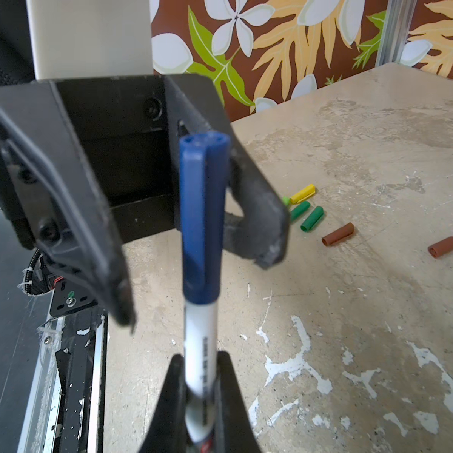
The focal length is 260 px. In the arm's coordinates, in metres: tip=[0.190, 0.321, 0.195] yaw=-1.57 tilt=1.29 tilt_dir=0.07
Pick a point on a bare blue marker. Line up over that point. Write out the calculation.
Bare blue marker: pixel (200, 350)
Where the gripper would land: (243, 450)
Gap right in the image ≈ 0.009 m (as if seen from straight overhead; perspective puts the point's pixel left of the landing spot)
Gap up in the image ≈ -0.005 m (as if seen from straight overhead; perspective puts the point's pixel above the landing spot)
Image right, in the arm's axes = (cos(yaw), sin(yaw)) = (cos(-1.57), sin(-1.57)) = (0.001, -1.000)
Image up, in the arm's axes = (-sin(yaw), cos(yaw)) = (1.000, 0.001)
Move = gap right · image right + gap up · image up = 0.009 · (0.001, -1.000) + (-0.005) · (1.000, 0.001) = (-0.005, -0.009) m
Goal = tip + move = (0.190, 0.321) + (-0.005, -0.009) = (0.185, 0.312) m
Length of the move = √((-0.005)² + (-0.009)²) = 0.010 m
Lined up to begin with (within 0.02 m)? 0.010 < 0.02, so yes
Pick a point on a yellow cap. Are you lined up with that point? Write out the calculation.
Yellow cap: pixel (308, 191)
Where the gripper would land: (243, 450)
Gap right in the image ≈ 0.142 m
Gap up in the image ≈ 0.279 m
Image right, in the arm's axes = (cos(yaw), sin(yaw)) = (cos(-1.57), sin(-1.57)) = (0.001, -1.000)
Image up, in the arm's axes = (-sin(yaw), cos(yaw)) = (1.000, 0.001)
Move = gap right · image right + gap up · image up = 0.142 · (0.001, -1.000) + 0.279 · (1.000, 0.001) = (0.279, -0.142) m
Goal = tip + move = (0.190, 0.321) + (0.279, -0.142) = (0.469, 0.179) m
Length of the move = √(0.279² + (-0.142)²) = 0.313 m
Lined up (within 0.02 m)? 0.313 ≥ 0.02, so no
